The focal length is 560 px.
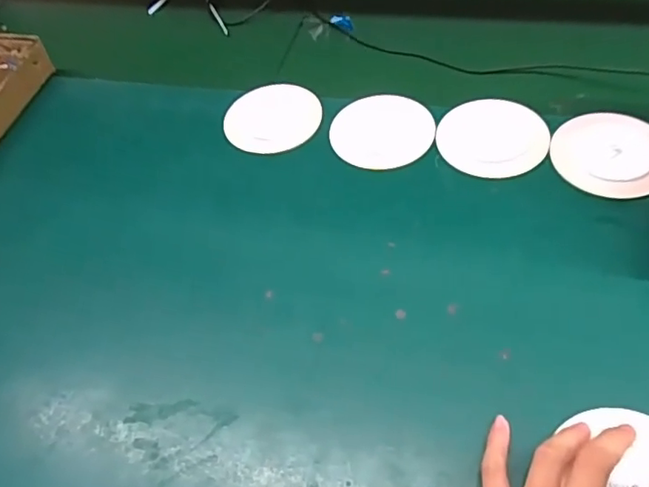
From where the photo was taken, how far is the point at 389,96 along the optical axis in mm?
583

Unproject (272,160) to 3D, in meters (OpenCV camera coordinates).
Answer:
(-0.051, -0.083, 0.557)

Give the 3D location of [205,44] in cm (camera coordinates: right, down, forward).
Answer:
(-15.1, -25.2, 70.8)

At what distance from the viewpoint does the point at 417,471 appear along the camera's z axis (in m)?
0.371

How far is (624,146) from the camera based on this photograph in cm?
49.8

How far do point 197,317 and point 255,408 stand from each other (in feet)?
0.307

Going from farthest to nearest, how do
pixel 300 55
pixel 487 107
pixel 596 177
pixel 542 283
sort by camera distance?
pixel 300 55 > pixel 487 107 > pixel 596 177 > pixel 542 283

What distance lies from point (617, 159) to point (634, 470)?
267mm

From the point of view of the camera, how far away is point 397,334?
0.432 metres

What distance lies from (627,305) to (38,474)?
45.5cm

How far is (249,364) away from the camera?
0.431 meters

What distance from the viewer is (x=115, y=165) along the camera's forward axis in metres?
0.566

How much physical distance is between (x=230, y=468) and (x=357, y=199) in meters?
0.251

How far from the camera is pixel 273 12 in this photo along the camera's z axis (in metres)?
0.733

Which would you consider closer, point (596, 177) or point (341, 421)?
point (341, 421)

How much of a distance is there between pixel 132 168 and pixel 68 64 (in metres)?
0.241

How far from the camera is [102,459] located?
0.404 m

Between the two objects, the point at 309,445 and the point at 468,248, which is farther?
the point at 468,248

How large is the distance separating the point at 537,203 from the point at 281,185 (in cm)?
23.2

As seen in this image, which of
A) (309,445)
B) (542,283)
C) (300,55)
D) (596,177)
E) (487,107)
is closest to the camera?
(309,445)

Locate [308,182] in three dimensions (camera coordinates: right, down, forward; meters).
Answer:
(-0.015, -0.058, 0.535)

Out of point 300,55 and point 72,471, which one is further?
point 300,55

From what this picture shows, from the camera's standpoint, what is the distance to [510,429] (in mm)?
375
